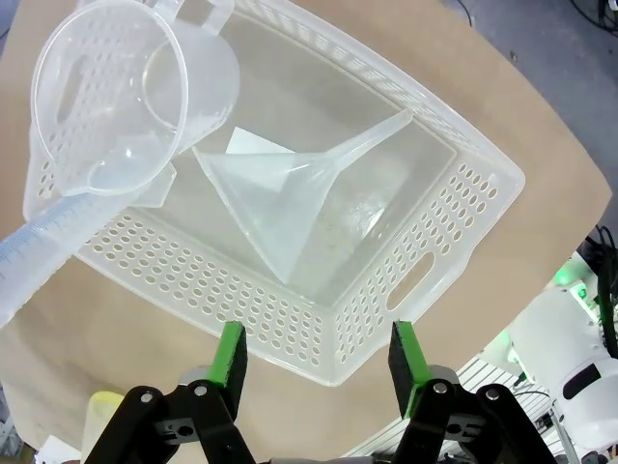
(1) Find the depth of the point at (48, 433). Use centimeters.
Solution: About 54.9 cm.
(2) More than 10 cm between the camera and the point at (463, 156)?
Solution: yes
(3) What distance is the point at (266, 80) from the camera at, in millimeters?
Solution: Around 235 mm.
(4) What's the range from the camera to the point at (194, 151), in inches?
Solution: 10.3 in or so.
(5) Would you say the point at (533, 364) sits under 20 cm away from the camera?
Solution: no
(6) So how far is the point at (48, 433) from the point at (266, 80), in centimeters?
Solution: I'd say 84.7 cm.
